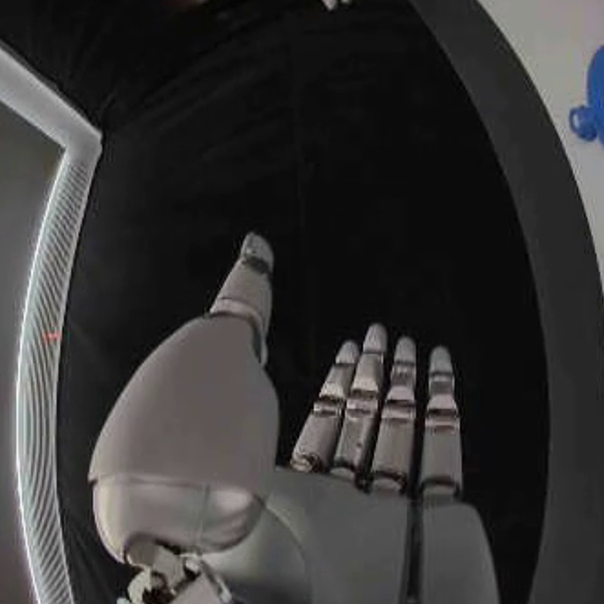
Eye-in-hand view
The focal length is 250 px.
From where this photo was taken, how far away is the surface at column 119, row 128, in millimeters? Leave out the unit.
1162
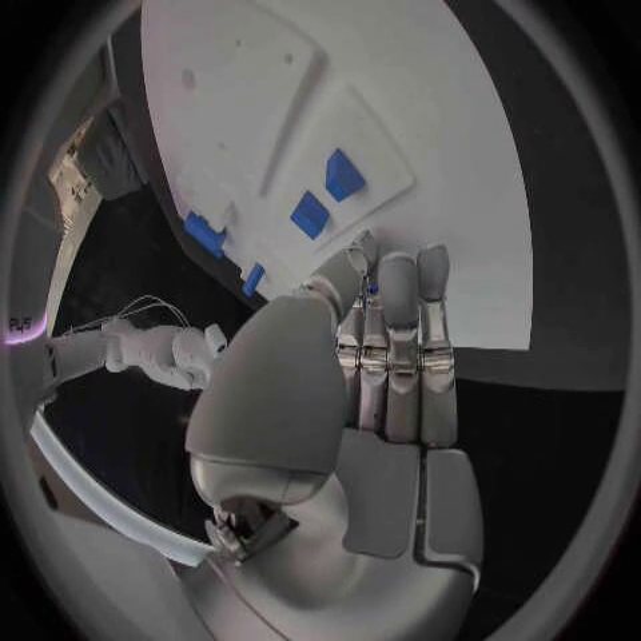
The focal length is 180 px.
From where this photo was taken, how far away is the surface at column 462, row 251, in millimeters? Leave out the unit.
94
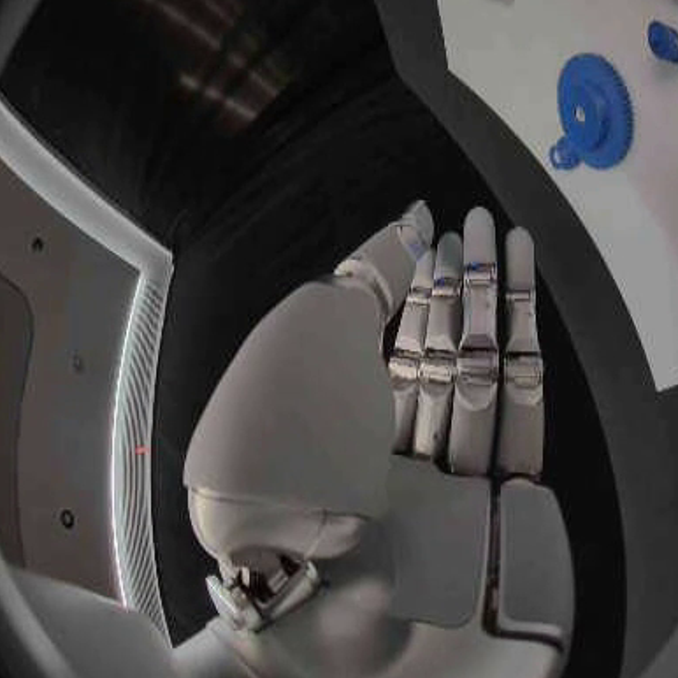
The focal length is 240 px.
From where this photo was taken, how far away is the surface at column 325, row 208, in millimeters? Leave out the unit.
935
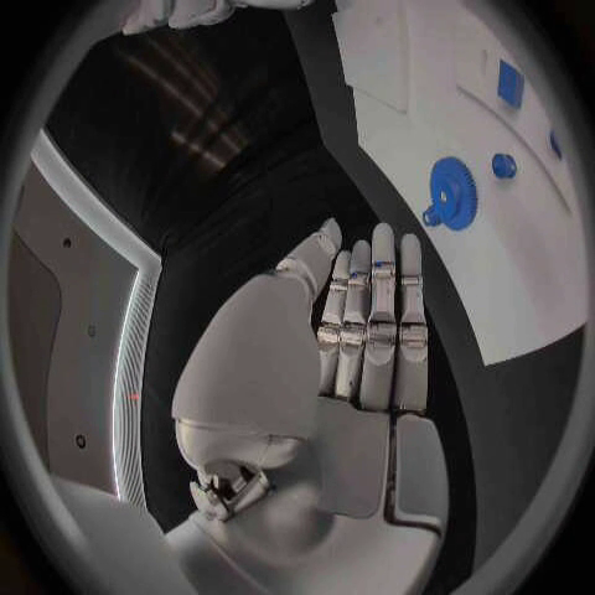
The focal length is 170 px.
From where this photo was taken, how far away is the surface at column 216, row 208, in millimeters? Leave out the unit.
1255
